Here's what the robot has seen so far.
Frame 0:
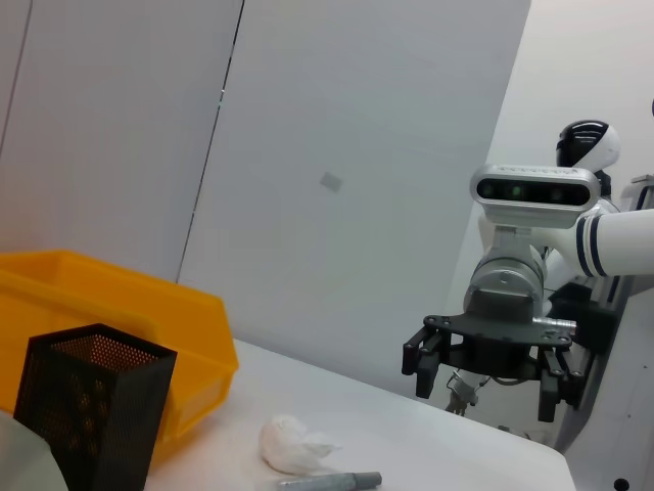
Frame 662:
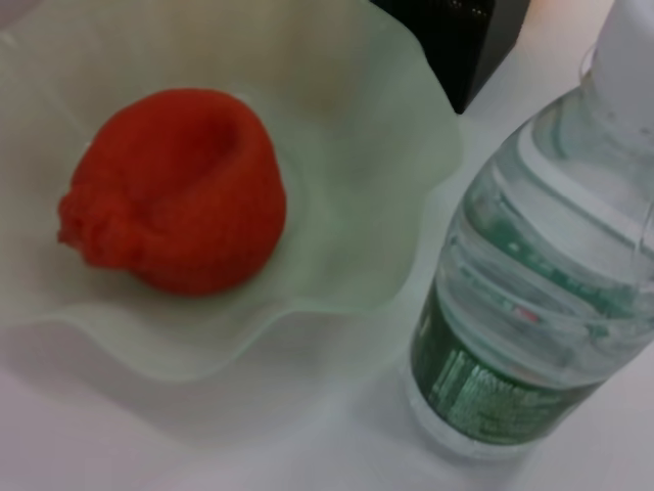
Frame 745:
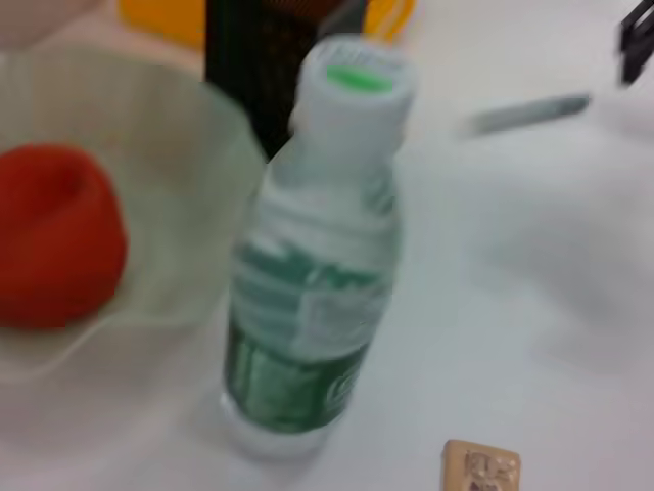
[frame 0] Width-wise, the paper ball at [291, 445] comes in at 6.6 cm.
